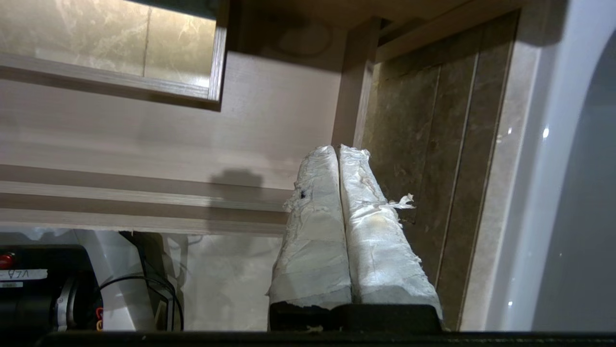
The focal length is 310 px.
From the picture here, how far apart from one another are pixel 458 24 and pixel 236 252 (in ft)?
2.523

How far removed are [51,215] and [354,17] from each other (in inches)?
22.12

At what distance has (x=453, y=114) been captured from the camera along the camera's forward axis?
488mm

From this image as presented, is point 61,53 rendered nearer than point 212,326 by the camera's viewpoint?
Yes

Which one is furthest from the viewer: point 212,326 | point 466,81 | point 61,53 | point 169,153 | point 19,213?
point 212,326

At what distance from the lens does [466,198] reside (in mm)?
449

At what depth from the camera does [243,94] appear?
0.610 meters

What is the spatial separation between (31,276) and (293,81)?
24.97 inches

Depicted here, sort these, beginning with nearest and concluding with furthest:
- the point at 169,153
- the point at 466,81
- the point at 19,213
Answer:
the point at 19,213, the point at 466,81, the point at 169,153

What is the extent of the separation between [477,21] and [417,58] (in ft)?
0.499

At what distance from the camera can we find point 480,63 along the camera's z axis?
0.446 m

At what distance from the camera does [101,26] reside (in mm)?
726

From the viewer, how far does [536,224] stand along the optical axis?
0.416 m

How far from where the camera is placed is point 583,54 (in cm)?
39.3

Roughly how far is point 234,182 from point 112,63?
1.456 feet

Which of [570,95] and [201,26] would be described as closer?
[570,95]

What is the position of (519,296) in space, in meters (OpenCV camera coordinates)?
(0.298, 0.169, 0.431)

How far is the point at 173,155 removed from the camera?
596 mm

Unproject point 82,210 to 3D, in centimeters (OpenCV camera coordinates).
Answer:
(-30.8, 4.7, 41.8)

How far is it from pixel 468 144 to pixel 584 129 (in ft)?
0.466

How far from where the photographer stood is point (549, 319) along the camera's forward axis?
43.9 centimetres

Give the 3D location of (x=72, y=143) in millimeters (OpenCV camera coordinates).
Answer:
(-419, -59, 543)

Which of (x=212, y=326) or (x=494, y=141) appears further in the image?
(x=212, y=326)
